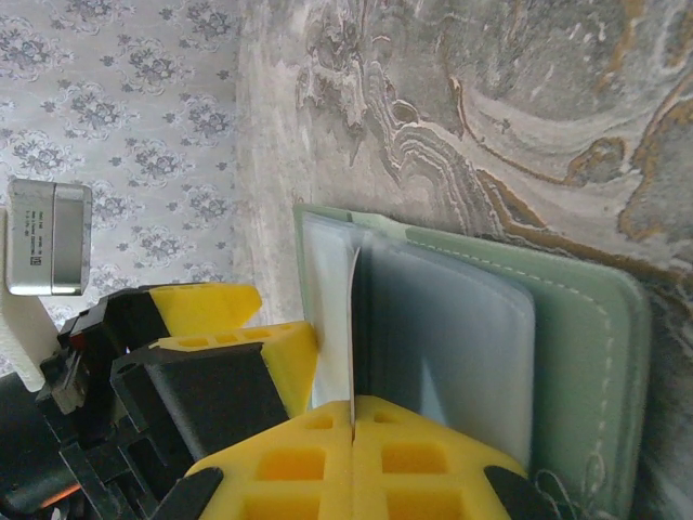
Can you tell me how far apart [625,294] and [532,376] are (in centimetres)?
2.2

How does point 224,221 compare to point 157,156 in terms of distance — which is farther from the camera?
point 224,221

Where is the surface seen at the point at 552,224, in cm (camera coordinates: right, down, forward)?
(3.5, -0.6, 7.2)

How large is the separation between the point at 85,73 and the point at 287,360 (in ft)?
1.641

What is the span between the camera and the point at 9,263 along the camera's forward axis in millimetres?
147

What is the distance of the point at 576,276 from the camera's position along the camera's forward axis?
0.063 metres

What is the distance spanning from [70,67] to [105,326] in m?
0.432

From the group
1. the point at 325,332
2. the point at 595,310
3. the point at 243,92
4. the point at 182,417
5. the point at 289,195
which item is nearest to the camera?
the point at 595,310

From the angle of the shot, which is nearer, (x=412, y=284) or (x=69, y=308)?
(x=412, y=284)

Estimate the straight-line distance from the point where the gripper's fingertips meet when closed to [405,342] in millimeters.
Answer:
26

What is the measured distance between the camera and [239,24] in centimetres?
44.5

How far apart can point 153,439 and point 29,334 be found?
0.072 m

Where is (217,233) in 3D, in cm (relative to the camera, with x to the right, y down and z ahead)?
(-19.0, -3.9, 61.4)

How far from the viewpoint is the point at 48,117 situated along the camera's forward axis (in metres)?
0.487

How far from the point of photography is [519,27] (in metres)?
0.077

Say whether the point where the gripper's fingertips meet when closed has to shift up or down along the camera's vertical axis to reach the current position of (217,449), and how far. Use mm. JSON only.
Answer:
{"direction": "down", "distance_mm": 27}

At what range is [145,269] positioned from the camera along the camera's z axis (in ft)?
1.953

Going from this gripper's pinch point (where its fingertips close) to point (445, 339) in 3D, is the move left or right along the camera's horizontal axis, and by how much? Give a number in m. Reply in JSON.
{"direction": "right", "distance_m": 0.021}

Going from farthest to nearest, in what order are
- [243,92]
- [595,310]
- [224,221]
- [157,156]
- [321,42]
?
[224,221] > [157,156] > [243,92] > [321,42] > [595,310]

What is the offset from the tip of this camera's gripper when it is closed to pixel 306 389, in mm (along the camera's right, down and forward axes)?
(-17, 14, 69)

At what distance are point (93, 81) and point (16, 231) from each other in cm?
43.5

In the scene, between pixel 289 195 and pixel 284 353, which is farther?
pixel 289 195

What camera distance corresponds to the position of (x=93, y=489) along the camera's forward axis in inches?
5.67

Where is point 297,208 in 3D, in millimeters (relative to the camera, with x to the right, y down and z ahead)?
(-26, -27, 220)

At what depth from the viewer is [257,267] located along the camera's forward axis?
383 millimetres

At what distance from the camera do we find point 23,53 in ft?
1.500
